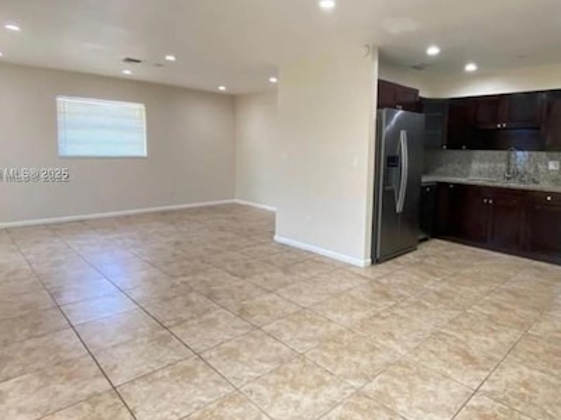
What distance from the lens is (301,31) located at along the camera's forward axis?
3.55 meters

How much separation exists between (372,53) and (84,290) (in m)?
3.88

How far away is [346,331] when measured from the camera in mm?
2949

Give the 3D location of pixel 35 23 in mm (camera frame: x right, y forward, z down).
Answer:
(-2436, 3985, -1929)

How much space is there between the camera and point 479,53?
395 centimetres

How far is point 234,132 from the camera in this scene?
8.89 m

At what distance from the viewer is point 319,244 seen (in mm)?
5020

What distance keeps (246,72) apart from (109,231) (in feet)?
11.1

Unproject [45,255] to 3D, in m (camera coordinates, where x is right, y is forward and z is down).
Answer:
(-2.89, 5.24, 0.52)

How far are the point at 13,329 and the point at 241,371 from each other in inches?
76.7

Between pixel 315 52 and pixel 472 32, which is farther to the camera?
pixel 315 52

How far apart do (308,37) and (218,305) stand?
282 centimetres

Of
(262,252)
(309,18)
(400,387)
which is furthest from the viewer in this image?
(262,252)

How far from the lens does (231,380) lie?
246 centimetres

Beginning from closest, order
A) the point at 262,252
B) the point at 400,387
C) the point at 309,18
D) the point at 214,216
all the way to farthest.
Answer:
the point at 400,387, the point at 309,18, the point at 262,252, the point at 214,216

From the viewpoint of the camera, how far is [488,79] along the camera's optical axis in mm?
4922

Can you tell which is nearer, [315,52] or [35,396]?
[35,396]

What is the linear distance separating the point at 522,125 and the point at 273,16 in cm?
380

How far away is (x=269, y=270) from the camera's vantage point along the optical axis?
4405 mm

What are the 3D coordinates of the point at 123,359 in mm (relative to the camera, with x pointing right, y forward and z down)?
(-1011, 2776, 978)

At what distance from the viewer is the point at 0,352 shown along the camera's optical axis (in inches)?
117

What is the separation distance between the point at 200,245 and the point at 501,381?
421 centimetres

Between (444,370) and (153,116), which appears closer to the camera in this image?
(444,370)
